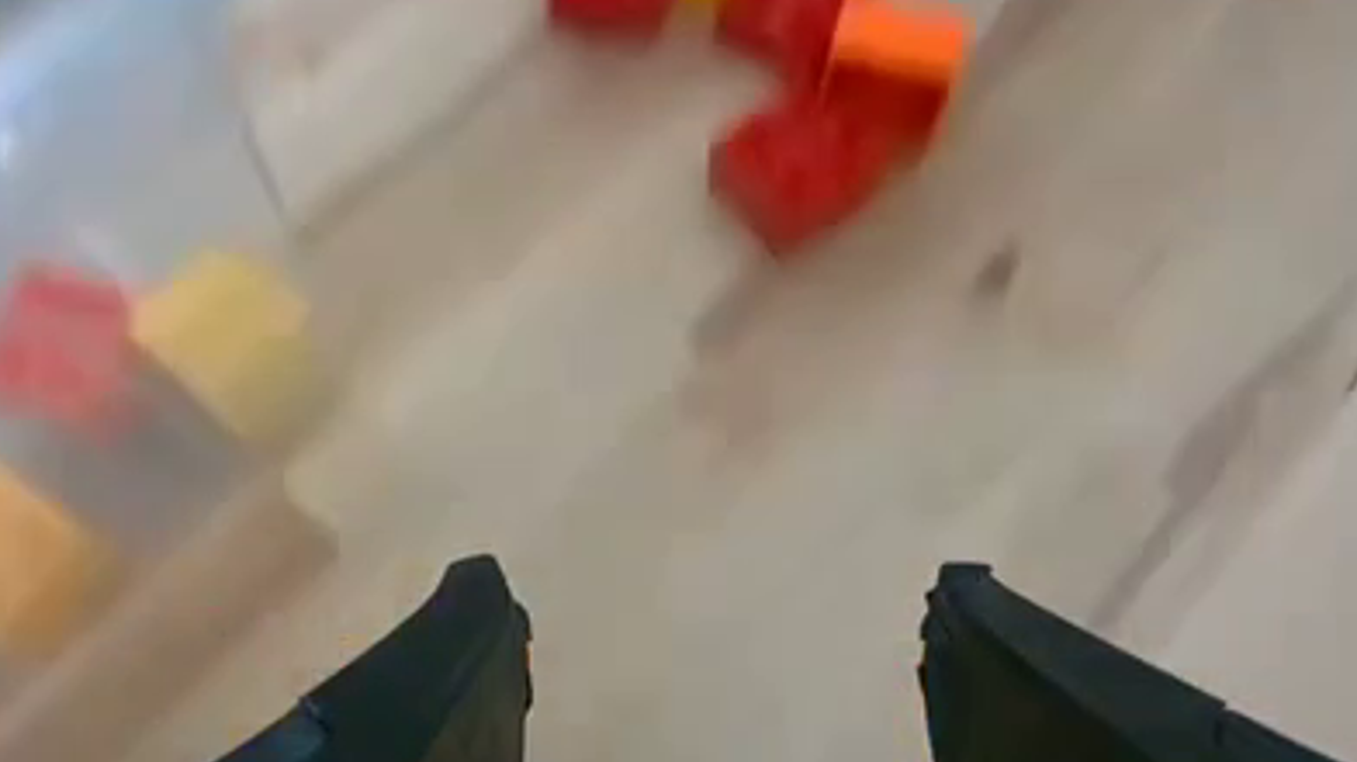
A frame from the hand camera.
(1) After rotating the image a quarter turn to the left, would the yellow block at pixel (219,323) sit above or below the yellow cube at pixel (5,562)?
Options: below | above
Solution: above
(2) Rotate the picture so its left edge becomes the top. Is the yellow cube at pixel (5,562) now above or below the yellow block at pixel (219,323)?
Options: above | below
Solution: above
(3) After mirroring the image left-to-right, which would appear higher, the yellow block at pixel (219,323) or the yellow cube at pixel (5,562)?
Options: the yellow cube | the yellow block
Solution: the yellow block
